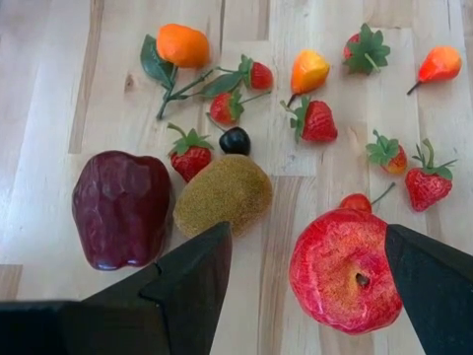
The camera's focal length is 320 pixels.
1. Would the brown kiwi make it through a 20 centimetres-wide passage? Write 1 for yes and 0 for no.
1
